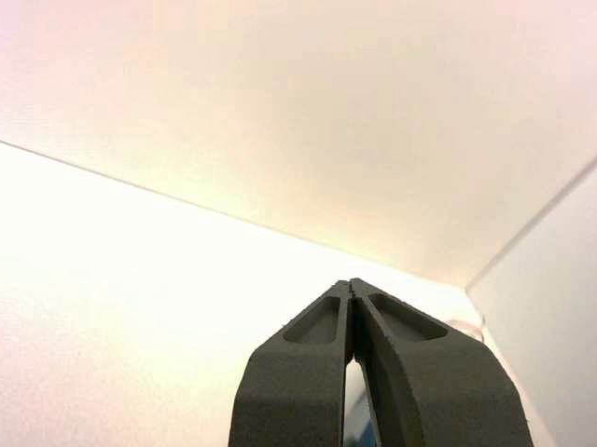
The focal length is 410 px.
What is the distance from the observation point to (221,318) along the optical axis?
578mm

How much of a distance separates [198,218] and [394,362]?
662 millimetres

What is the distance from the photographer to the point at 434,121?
0.702 m

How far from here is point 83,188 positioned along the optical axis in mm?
637

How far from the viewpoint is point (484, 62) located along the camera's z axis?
2.110ft

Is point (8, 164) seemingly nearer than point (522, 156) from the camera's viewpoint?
Yes

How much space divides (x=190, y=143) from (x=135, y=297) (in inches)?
10.50

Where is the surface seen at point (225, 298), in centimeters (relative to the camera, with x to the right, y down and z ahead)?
(-10.8, 11.2, 60.9)

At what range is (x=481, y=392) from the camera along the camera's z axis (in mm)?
68

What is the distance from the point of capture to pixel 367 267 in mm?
859

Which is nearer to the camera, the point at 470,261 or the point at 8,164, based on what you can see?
the point at 8,164

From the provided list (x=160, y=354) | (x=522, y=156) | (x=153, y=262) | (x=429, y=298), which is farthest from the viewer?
(x=429, y=298)

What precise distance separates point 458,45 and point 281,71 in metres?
0.282

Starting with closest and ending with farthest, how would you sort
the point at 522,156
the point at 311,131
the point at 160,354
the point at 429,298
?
the point at 160,354 < the point at 311,131 < the point at 522,156 < the point at 429,298

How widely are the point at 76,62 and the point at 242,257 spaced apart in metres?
0.371

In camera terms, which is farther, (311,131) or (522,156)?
(522,156)

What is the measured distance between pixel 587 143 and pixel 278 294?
68.3cm

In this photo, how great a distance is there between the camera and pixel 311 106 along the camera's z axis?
0.656 metres

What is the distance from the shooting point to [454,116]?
700 millimetres

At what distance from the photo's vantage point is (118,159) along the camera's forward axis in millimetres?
674

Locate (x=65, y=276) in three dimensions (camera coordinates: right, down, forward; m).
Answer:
(-0.285, 0.065, 0.513)

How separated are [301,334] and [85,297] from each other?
0.490 metres

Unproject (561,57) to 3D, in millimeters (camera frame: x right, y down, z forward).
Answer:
(444, -283, 653)
